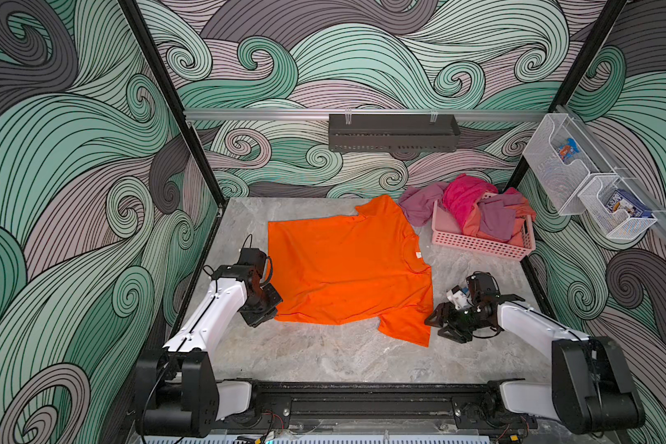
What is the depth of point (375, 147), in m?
1.06
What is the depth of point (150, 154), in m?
0.85
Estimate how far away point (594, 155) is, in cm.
79.3
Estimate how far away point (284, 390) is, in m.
0.81
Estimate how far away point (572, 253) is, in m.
0.91
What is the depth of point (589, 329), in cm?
84.1
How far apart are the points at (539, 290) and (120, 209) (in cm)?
128.0
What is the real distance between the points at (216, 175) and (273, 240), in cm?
35.7
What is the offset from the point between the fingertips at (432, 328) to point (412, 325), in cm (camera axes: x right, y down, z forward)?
-5.3, 0.1, 2.8
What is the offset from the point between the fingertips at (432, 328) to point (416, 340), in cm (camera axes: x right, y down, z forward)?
-4.7, 3.7, 0.2
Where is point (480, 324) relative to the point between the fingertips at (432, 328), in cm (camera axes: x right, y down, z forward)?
8.1, -5.5, -13.5
